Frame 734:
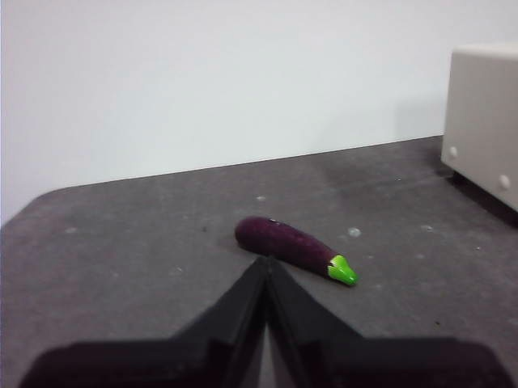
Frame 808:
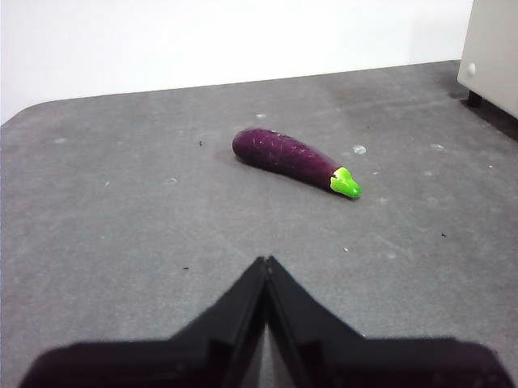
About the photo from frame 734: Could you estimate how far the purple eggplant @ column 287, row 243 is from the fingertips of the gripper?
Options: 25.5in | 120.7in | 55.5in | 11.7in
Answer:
11.7in
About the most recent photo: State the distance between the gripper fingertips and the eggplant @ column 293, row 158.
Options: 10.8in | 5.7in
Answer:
10.8in
